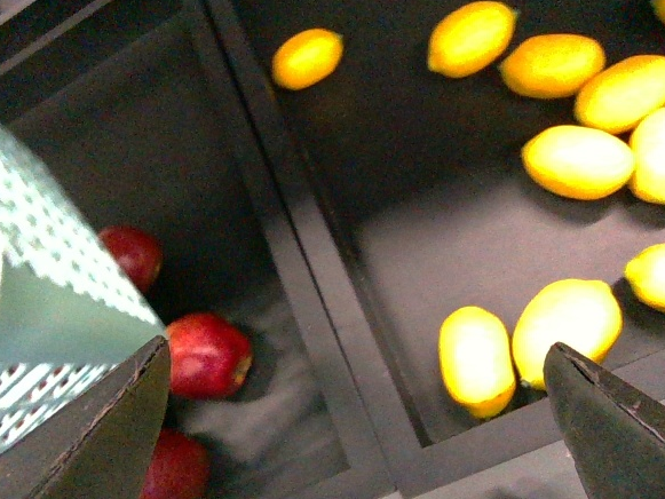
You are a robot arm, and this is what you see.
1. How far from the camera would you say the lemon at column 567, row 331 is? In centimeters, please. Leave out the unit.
32.3
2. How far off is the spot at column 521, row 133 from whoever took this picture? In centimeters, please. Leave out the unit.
44.1
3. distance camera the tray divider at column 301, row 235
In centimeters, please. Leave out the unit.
41.4
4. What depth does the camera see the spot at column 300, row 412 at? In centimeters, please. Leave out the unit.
39.6
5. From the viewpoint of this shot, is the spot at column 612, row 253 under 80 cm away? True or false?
True.
